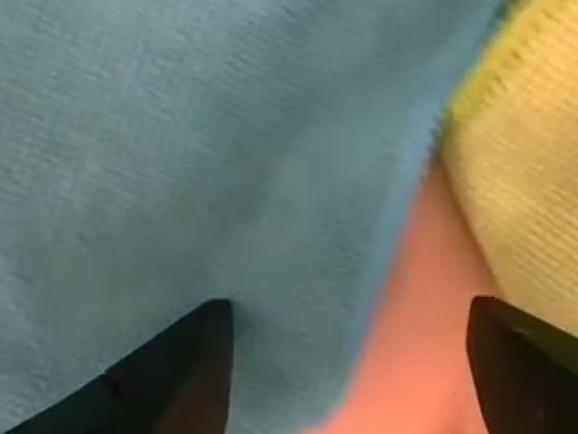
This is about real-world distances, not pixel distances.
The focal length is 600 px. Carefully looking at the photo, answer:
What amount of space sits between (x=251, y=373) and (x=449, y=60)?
0.222 feet

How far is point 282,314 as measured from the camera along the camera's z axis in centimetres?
11.1

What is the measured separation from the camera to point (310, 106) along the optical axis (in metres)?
0.108

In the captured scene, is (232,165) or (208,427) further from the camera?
(232,165)

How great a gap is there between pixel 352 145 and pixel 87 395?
0.061 metres

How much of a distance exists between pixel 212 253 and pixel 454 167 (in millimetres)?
47

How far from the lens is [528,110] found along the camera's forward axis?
0.325ft

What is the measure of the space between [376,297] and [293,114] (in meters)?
0.037

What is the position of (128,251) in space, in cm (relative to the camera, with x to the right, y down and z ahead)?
(-3.0, 0.6, 11.1)

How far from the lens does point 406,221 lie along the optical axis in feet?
0.385

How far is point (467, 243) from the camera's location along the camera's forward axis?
119 mm

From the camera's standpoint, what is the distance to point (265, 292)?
111 mm

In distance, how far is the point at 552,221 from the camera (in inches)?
4.02

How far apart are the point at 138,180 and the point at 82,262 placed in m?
0.019

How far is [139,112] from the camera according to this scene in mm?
107

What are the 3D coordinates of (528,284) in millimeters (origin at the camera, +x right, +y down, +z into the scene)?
(43, 12, 107)

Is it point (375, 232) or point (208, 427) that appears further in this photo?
point (375, 232)

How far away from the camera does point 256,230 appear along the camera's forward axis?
111mm

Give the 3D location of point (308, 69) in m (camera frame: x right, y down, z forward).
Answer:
(0.003, -0.026, 0.107)

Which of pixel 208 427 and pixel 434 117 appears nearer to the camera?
pixel 208 427
